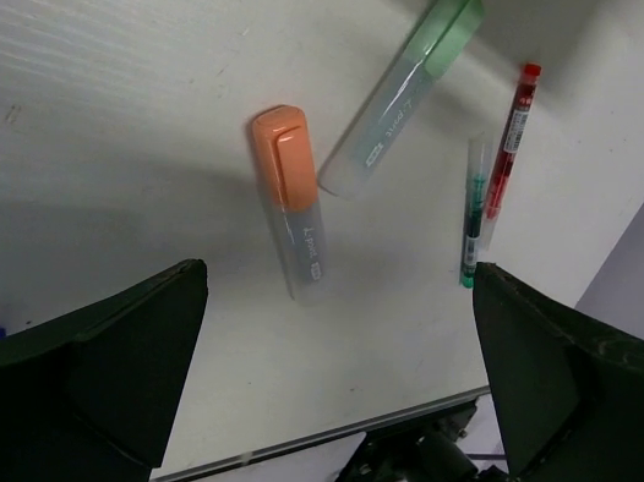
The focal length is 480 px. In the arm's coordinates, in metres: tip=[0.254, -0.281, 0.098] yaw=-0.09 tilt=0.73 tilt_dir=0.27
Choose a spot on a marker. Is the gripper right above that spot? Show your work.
Marker: pixel (280, 132)
Going straight down, the gripper lands at: (216, 166)
Error right in the image ≈ 0.025 m
Error up in the image ≈ 0.013 m
Image right, in the arm's axes = (cos(yaw), sin(yaw)) = (cos(-0.09), sin(-0.09)) = (0.996, -0.090)
Image up, in the arm's axes = (-sin(yaw), cos(yaw)) = (0.090, 0.996)
Move = error right × image right + error up × image up = 0.025 × (0.996, -0.090) + 0.013 × (0.090, 0.996) = (0.026, 0.011) m
New position = tip + move = (0.254, -0.281) + (0.026, 0.011) = (0.280, -0.270) m
Distance to move = √(0.026² + 0.011²) = 0.028 m
Lined up (within 0.02 m)? 0.028 ≥ 0.02, so no
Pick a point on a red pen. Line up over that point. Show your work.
Red pen: pixel (525, 91)
Going straight down, the gripper lands at: (216, 166)
Error right in the image ≈ 0.204 m
Error up in the image ≈ -0.017 m (measured in the arm's xy plane; from this camera angle, the point appears above the landing spot)
Image right, in the arm's axes = (cos(yaw), sin(yaw)) = (cos(-0.09), sin(-0.09)) = (0.996, -0.090)
Image up, in the arm's axes = (-sin(yaw), cos(yaw)) = (0.090, 0.996)
Move = error right × image right + error up × image up = 0.204 × (0.996, -0.090) + (-0.017) × (0.090, 0.996) = (0.202, -0.035) m
New position = tip + move = (0.254, -0.281) + (0.202, -0.035) = (0.456, -0.316) m
Distance to move = √(0.202² + (-0.035)²) = 0.205 m
Lined up to begin with (within 0.02 m)? 0.205 ≥ 0.02, so no
